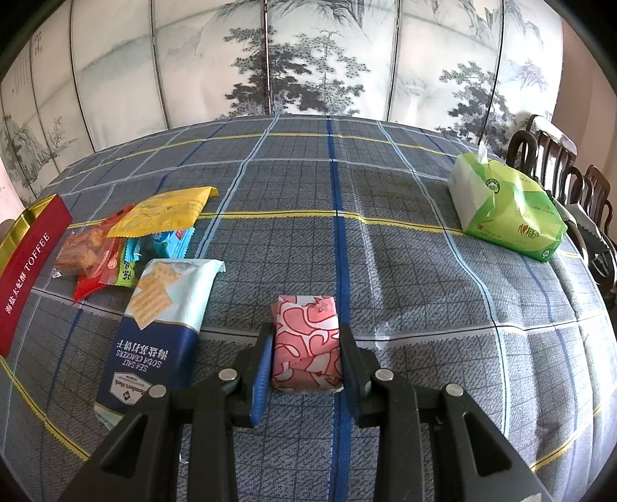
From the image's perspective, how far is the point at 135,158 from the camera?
333 millimetres

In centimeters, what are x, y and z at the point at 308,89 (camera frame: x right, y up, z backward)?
(1.6, 68.2, -72.2)

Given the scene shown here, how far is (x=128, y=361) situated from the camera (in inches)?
3.76

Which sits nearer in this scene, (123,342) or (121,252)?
(123,342)

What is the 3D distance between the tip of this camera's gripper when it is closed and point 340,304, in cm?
2.8

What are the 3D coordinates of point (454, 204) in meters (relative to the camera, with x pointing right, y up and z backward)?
(0.165, 0.069, -0.215)

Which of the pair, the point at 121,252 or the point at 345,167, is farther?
the point at 345,167

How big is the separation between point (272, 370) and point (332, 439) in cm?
4.6

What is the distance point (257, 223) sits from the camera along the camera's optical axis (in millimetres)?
190

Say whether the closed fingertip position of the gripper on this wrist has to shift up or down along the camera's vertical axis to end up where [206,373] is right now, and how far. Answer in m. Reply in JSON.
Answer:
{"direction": "down", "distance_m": 0.021}

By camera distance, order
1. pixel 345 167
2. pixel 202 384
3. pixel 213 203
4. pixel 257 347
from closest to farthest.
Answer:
pixel 202 384, pixel 257 347, pixel 213 203, pixel 345 167

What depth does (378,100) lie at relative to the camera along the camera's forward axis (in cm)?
76.6

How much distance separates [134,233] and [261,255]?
9.6 centimetres

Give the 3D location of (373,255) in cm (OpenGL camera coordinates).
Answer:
(5.1, 0.9, -16.7)

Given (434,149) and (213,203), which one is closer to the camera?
(213,203)

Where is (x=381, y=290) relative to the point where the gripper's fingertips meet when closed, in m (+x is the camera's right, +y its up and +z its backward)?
(0.048, 0.022, -0.017)

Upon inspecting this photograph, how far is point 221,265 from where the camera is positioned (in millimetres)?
154

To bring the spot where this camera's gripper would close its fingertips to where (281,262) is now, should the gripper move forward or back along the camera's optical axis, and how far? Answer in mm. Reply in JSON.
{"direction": "forward", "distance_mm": 34}

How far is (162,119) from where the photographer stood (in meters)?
0.783

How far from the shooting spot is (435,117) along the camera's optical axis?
778 mm

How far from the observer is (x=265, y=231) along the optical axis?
0.183 meters

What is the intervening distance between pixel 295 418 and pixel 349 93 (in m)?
1.013

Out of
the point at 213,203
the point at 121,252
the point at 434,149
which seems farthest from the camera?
the point at 434,149

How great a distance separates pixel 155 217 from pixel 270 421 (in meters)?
0.153

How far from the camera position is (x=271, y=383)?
100mm

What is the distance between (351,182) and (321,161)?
0.059 meters

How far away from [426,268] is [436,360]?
0.071 meters
